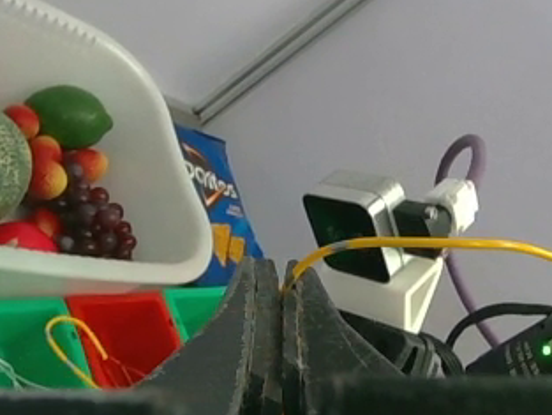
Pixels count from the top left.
> Tell me how far into the scene the surface at (327, 189) sits, measured from the camera. Answer in cm.
It's about 29.6 cm away.
> What's the depth to the surface at (173, 41) (cm)?
I'd estimate 98.9 cm.
> How far into the scene is the surface at (246, 136), counting from the camera (cm)?
That's 112.1 cm.
> From where this photo was taken, how far away is the surface at (134, 150) (cm)?
Maybe 72.9 cm.
> The surface at (392, 150) or the surface at (173, 359): which one is farther away from the camera?
The surface at (392, 150) is deeper.
